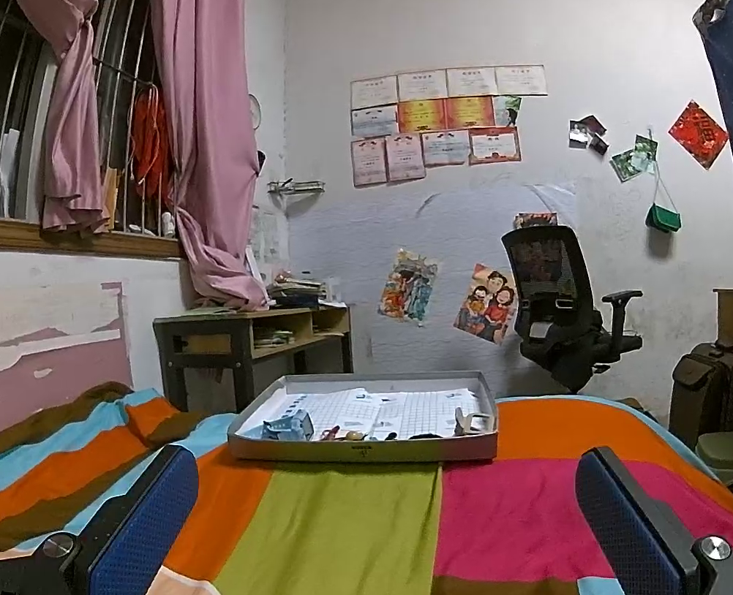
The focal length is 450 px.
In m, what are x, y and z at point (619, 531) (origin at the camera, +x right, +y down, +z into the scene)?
(0.053, 0.049, 0.074)

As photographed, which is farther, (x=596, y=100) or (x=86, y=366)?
(x=596, y=100)

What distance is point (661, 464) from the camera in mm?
440

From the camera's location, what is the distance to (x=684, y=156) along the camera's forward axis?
2026mm

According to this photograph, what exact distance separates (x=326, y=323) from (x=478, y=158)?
4.008 feet

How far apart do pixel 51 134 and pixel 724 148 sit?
318.4cm

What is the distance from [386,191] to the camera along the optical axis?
2.51 metres

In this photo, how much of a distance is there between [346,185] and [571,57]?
5.204ft

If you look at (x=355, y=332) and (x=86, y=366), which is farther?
(x=355, y=332)

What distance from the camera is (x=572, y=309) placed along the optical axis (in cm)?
167.3

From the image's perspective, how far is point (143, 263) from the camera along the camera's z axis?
1.46 metres

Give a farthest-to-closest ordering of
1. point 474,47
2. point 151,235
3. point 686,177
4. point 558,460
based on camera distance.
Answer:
1. point 474,47
2. point 686,177
3. point 151,235
4. point 558,460

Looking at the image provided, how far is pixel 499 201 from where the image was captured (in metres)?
2.34

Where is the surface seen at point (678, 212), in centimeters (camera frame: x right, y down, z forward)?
(173.7, -50.4, 204.9)

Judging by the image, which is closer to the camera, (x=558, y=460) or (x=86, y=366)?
(x=558, y=460)

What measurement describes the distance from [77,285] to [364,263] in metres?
1.64

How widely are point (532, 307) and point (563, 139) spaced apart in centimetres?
105.4

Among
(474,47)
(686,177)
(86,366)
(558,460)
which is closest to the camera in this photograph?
(558,460)

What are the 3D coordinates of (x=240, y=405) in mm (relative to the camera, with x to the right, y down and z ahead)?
(-412, 347, 1394)

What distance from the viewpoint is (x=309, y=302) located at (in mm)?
1910

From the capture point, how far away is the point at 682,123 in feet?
6.63

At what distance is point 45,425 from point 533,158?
2.47 meters

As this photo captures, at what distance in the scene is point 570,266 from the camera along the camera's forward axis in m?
1.65
